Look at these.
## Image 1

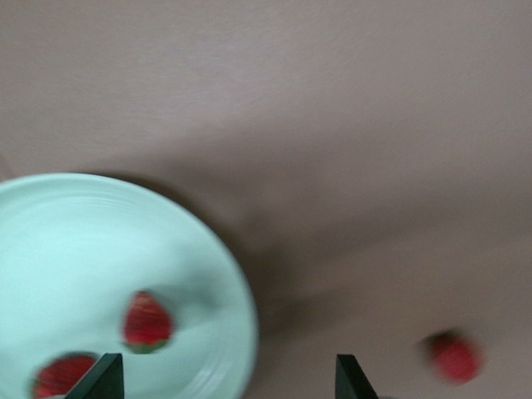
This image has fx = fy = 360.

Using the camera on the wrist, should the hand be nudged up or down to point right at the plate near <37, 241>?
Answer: In the picture, up.
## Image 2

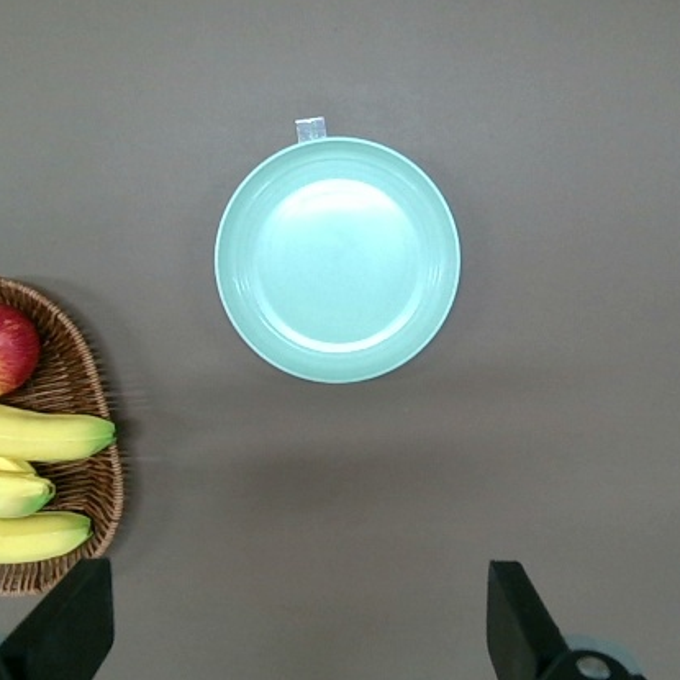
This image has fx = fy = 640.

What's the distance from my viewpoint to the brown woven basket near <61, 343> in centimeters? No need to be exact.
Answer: Its depth is about 52 cm.
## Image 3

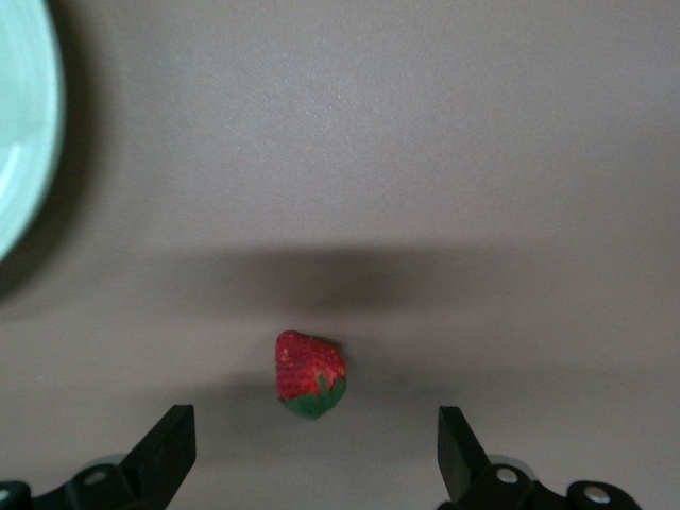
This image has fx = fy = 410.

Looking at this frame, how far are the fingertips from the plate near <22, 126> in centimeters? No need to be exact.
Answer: Distance is 16 cm.
